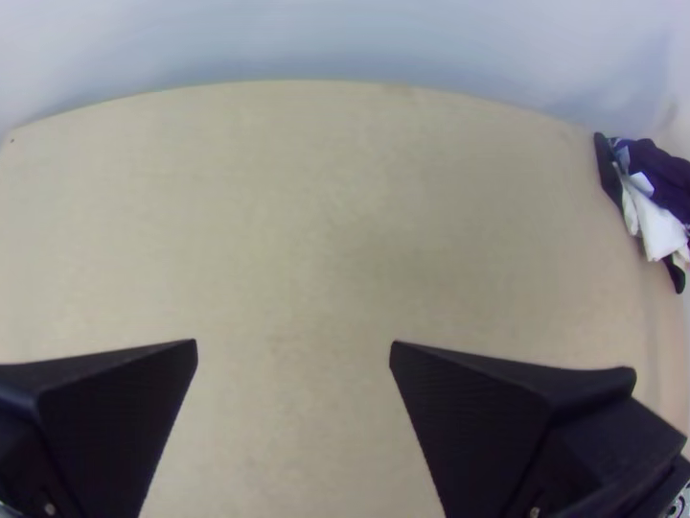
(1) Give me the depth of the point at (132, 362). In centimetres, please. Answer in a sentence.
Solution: The z-distance from the camera to the point at (132, 362) is 6.1 cm.
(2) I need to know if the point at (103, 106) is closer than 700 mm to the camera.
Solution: yep
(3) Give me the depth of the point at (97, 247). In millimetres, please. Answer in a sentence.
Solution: The point at (97, 247) has a depth from the camera of 254 mm.
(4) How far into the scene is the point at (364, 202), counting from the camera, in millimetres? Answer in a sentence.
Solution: The point at (364, 202) sits 318 mm from the camera.
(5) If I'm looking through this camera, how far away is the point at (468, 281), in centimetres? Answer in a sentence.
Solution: Seen from the camera, the point at (468, 281) lies at a depth of 30.8 cm.
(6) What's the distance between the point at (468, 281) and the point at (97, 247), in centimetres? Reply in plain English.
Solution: Straight-line distance, the point at (468, 281) to the point at (97, 247): 36.4 cm.
